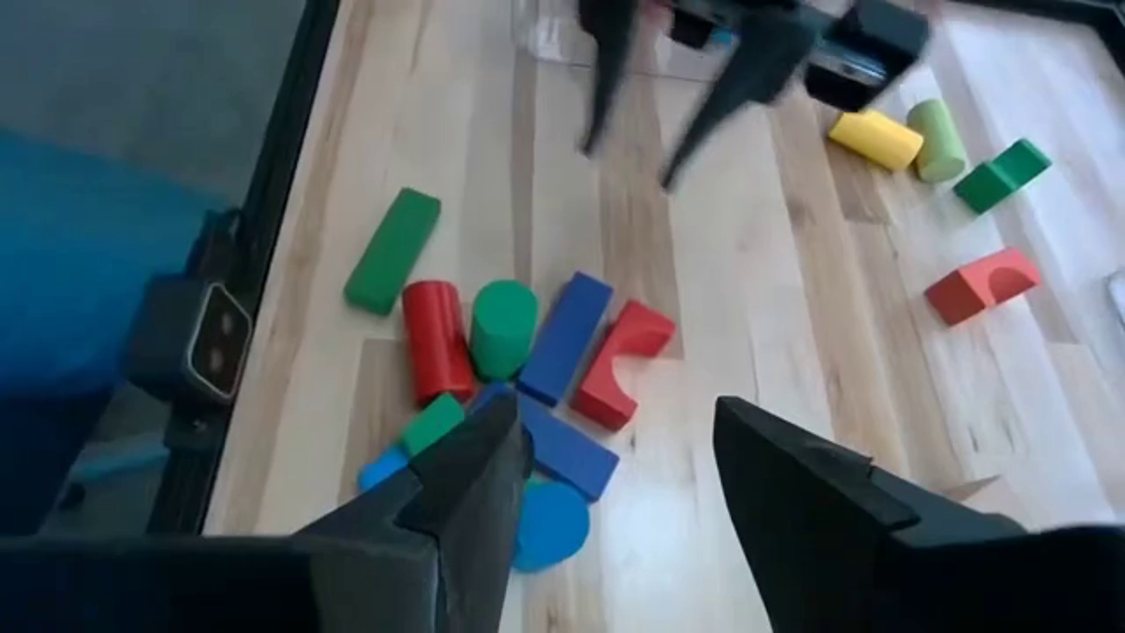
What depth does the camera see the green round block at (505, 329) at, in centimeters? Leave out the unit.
25.2
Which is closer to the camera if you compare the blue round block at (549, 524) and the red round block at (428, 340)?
blue round block
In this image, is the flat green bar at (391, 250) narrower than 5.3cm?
yes
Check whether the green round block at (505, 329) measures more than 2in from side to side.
no
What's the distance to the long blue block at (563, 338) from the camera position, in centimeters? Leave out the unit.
30.5
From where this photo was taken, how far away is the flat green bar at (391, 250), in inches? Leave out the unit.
12.2
